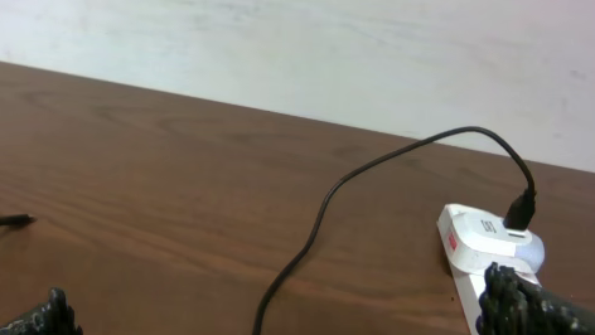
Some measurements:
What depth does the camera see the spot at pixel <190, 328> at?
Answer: 27.8 cm
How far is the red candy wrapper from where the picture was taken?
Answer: no red candy wrapper in this image
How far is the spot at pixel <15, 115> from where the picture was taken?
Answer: 49.7 cm
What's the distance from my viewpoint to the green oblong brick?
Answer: can't see any green oblong brick
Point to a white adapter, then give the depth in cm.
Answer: <492, 238>, 32.7 cm
